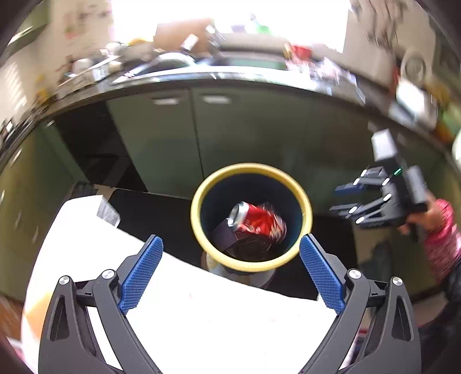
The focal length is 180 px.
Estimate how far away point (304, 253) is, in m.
0.104
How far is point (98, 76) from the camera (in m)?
0.671
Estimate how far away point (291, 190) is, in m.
0.360
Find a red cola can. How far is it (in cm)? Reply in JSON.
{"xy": [247, 217], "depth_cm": 34.9}
